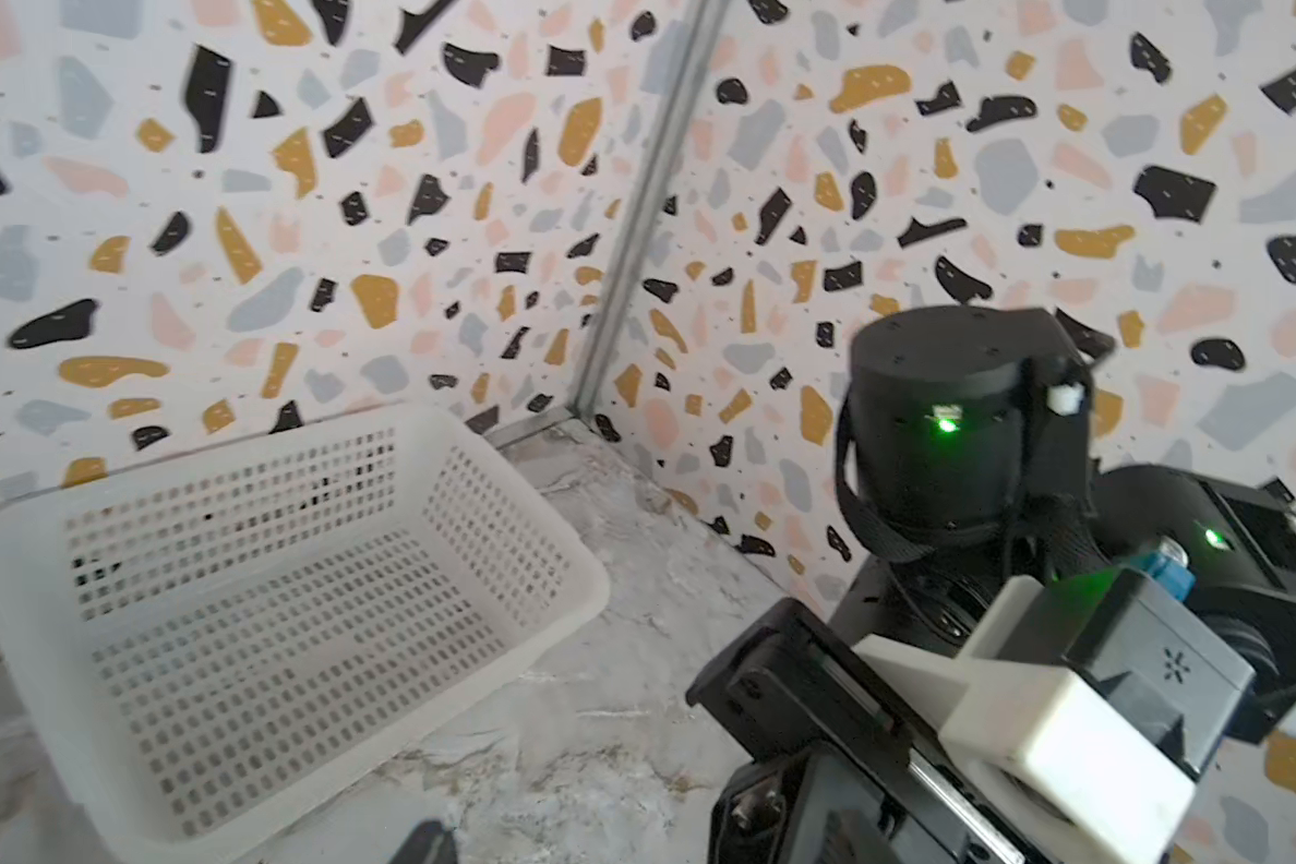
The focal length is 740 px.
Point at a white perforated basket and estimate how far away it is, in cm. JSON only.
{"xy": [283, 616], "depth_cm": 58.5}
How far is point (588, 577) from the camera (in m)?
0.595
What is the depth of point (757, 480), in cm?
88.6
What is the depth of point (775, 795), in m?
0.207
